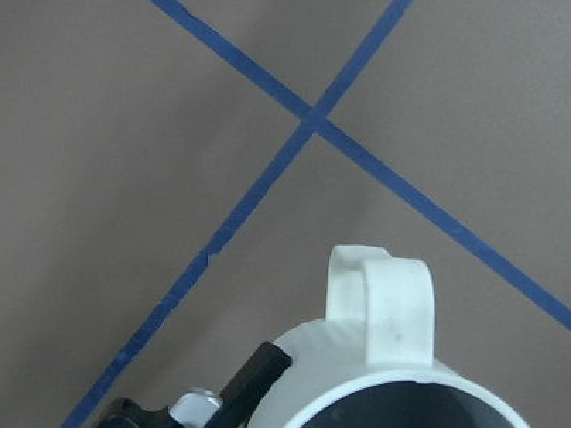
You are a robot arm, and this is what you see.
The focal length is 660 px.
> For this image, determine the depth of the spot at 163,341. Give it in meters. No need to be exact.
0.39 meters
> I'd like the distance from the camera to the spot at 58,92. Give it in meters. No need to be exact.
0.38 meters
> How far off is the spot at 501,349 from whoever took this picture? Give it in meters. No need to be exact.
0.41 meters
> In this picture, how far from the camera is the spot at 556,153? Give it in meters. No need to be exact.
0.40 meters
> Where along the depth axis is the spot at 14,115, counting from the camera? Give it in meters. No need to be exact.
0.38 meters
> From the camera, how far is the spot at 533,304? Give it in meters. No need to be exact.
0.40 meters
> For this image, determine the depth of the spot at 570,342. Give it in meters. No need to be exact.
0.41 meters
